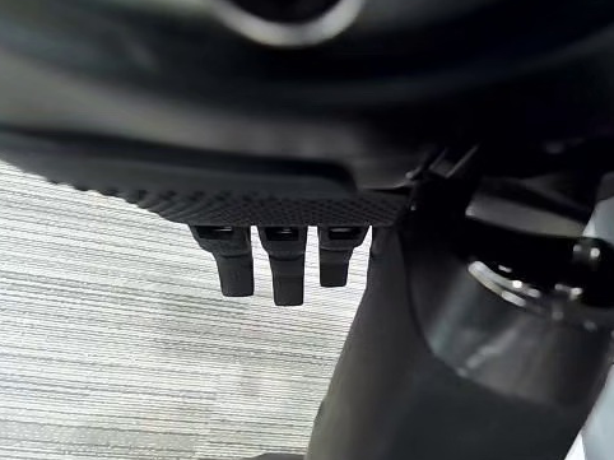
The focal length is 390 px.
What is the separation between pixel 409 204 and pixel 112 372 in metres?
0.565

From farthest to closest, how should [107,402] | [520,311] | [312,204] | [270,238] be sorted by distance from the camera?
[107,402]
[270,238]
[312,204]
[520,311]

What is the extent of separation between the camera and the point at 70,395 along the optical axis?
0.504m

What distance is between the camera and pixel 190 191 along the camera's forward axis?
7.5 cm

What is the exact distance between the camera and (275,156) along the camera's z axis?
6.1 centimetres

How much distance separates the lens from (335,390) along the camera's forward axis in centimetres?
7.9

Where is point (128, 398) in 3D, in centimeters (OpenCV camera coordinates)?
(-23.3, 22.2, 51.1)

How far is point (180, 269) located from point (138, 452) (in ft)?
0.810

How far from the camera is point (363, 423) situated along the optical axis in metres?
0.066

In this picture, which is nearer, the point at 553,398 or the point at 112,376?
the point at 553,398

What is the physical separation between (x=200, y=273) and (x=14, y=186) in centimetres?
28.2

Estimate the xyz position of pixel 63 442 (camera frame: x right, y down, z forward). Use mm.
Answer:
(-301, 264, 483)

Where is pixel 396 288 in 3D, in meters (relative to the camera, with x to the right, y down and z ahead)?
(0.015, 0.010, 0.061)

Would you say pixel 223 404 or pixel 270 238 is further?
pixel 223 404

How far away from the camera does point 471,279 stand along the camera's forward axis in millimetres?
50

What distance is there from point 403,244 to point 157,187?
4.5cm

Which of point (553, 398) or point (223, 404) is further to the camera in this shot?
point (223, 404)

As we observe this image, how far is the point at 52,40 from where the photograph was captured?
51mm

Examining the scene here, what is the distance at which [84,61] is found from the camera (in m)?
0.053

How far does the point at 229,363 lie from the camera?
21.62 inches

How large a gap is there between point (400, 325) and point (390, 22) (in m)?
0.041

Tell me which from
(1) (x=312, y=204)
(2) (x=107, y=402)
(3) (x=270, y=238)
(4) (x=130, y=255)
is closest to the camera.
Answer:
(1) (x=312, y=204)

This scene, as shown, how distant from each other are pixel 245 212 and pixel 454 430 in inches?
2.29
